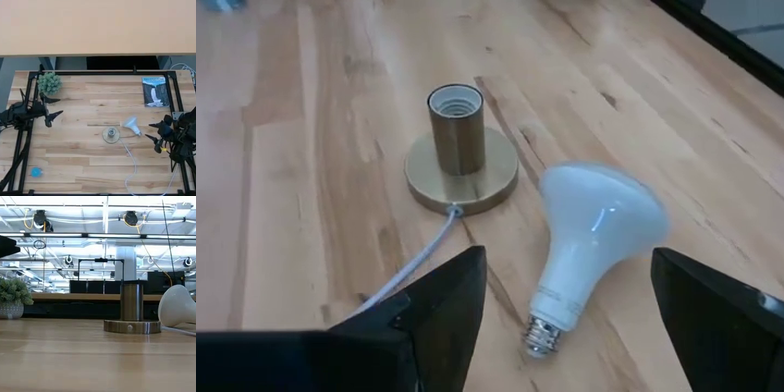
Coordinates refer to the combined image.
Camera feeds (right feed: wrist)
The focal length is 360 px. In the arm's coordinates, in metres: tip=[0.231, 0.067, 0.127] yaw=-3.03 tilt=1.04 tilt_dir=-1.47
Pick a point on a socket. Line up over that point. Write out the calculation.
Socket: at (455, 109)
Where the gripper would land: (551, 372)
Offset right in the picture ≈ -0.068 m
Offset up in the picture ≈ 0.155 m
Picture right, in the arm's axes = (cos(yaw), sin(yaw)) = (cos(-3.03), sin(-3.03)) = (-0.994, -0.111)
Picture up, in the arm's axes = (-sin(yaw), cos(yaw)) = (0.111, -0.994)
Move = offset right × picture right + offset up × picture up = -0.068 × (-0.994, -0.111) + 0.155 × (0.111, -0.994) = (0.085, -0.147) m
New position = tip + move = (0.231, 0.067) + (0.085, -0.147) = (0.316, -0.080) m
Length of the move = √(0.085² + (-0.147)²) = 0.170 m
Lined up to begin with (within 0.02 m)? 0.170 ≥ 0.02, so no
